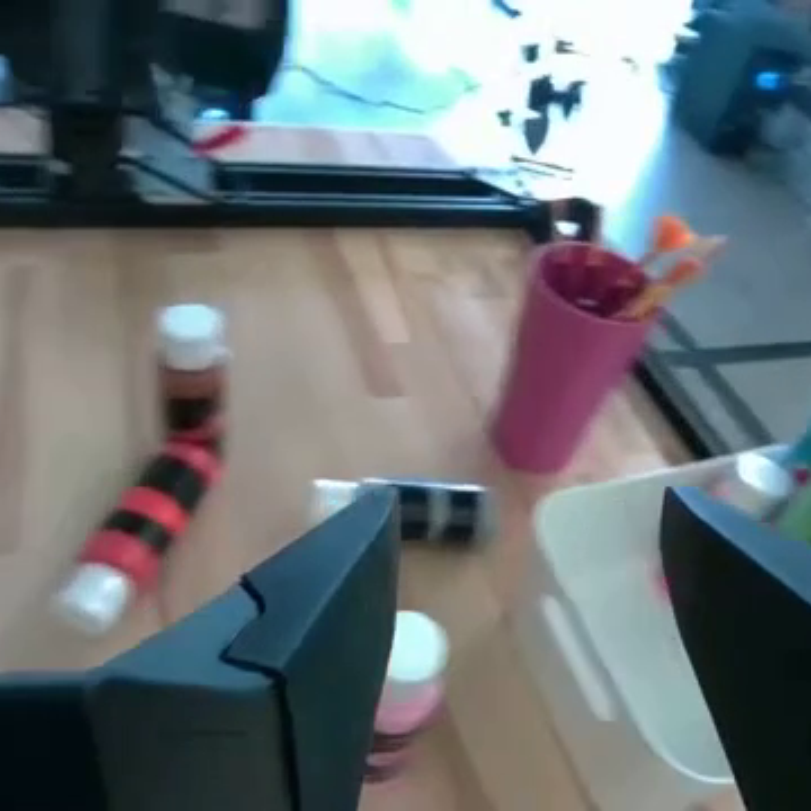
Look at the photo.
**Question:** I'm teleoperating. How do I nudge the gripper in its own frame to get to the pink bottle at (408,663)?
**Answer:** left by 3.4 centimetres / down by 11.6 centimetres / forward by 10.6 centimetres

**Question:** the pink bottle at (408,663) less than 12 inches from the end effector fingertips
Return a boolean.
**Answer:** true

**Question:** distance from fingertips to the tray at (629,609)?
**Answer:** 31.9 centimetres

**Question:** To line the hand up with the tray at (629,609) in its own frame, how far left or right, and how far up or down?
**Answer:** right by 7.3 centimetres / down by 19.5 centimetres

